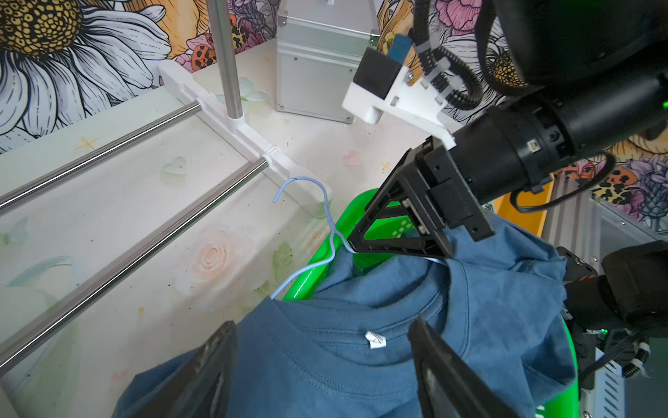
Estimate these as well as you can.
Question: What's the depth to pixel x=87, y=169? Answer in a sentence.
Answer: The distance from the camera to pixel x=87, y=169 is 13.2 inches.

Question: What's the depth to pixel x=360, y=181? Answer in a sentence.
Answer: The distance from the camera to pixel x=360, y=181 is 16.8 inches.

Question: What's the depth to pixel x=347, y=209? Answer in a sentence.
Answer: The distance from the camera to pixel x=347, y=209 is 10.8 inches.

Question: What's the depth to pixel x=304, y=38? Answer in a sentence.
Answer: The distance from the camera to pixel x=304, y=38 is 14.4 inches.

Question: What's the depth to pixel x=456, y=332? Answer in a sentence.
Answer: The distance from the camera to pixel x=456, y=332 is 8.0 inches.

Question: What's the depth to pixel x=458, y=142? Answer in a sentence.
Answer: The distance from the camera to pixel x=458, y=142 is 6.8 inches.

